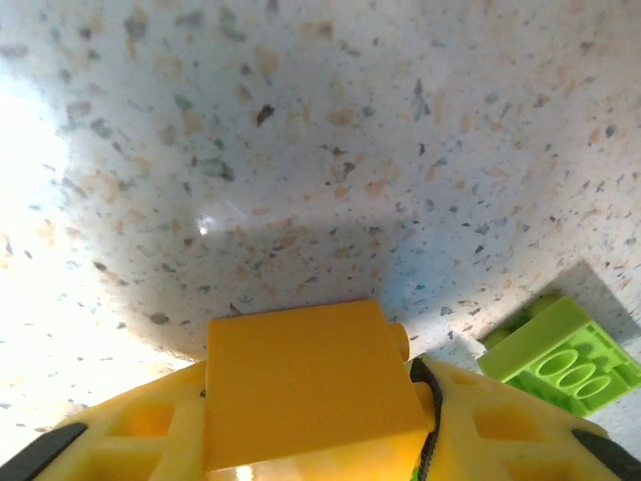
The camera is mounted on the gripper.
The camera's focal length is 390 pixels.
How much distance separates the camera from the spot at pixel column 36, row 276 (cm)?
6.8

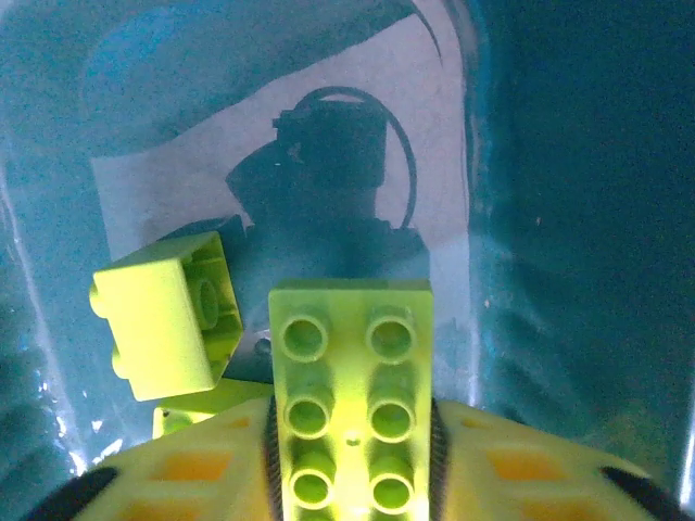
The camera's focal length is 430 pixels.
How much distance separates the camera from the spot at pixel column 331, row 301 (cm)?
7.7

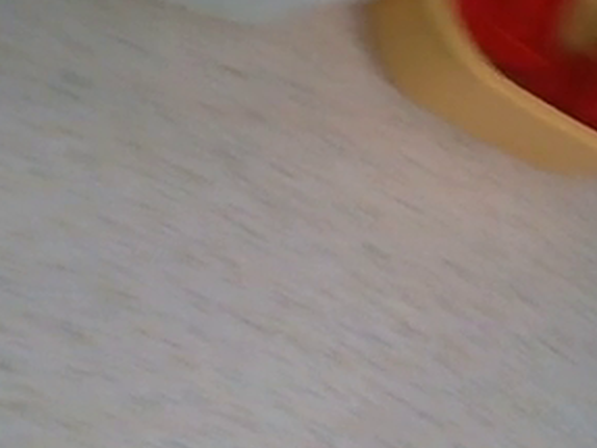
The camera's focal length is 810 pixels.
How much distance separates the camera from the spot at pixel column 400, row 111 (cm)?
35.4

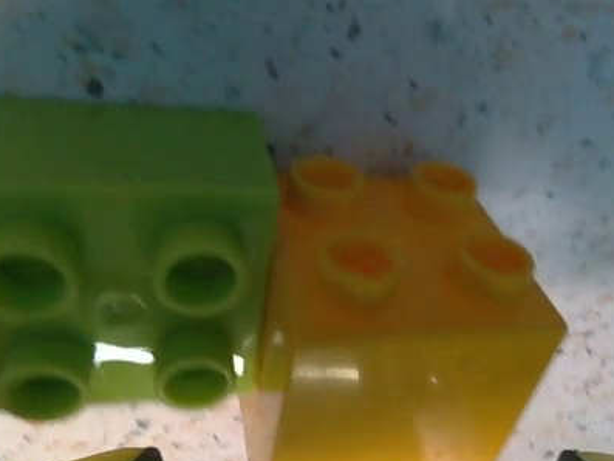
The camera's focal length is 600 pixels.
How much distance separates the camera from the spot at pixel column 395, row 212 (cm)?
7.5

